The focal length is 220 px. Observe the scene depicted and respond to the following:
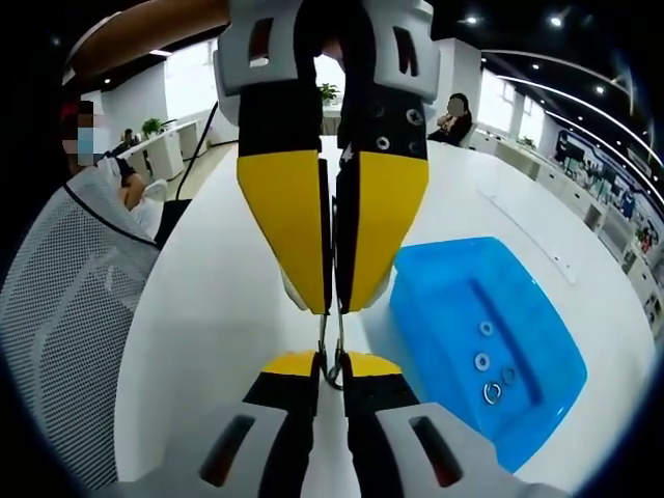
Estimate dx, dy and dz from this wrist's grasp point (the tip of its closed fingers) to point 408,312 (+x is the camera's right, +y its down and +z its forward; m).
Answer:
(0.047, -0.021, 0.017)

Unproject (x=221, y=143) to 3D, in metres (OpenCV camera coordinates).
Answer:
(-2.321, -2.268, 3.683)

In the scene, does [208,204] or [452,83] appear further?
[452,83]

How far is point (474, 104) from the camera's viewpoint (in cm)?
300.4

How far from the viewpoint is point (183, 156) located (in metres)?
3.081

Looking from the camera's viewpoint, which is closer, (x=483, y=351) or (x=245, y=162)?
(x=245, y=162)

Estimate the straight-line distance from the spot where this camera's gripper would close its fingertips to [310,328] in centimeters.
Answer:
4.3

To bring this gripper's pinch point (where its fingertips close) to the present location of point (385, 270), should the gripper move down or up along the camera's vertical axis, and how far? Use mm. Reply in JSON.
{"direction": "up", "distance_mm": 57}

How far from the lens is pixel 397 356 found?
0.145 m

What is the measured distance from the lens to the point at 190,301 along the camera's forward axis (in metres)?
0.171

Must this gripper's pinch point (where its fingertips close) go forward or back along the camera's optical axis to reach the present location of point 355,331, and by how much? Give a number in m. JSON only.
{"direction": "forward", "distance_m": 0.036}

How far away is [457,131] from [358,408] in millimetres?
2392

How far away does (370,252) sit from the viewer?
6.1 cm

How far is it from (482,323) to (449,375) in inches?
3.87

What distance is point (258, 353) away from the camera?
14.3 cm

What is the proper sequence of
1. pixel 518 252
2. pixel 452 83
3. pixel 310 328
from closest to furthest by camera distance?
pixel 310 328
pixel 518 252
pixel 452 83

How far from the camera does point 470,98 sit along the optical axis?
291.3 cm

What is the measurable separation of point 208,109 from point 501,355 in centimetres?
487.4

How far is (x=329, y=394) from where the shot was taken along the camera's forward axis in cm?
12.3

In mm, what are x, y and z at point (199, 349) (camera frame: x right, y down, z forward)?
(-106, 75, 138)

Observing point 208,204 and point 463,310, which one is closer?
point 463,310

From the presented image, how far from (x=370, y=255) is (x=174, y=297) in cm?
20.5

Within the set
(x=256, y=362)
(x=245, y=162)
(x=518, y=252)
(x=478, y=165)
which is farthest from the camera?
(x=478, y=165)

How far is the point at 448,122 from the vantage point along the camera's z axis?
167.6 cm

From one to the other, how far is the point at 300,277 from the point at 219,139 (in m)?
4.817

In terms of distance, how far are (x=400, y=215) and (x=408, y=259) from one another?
0.102 metres

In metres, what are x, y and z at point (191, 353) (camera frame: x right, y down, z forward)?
(-0.113, 0.079, 0.134)
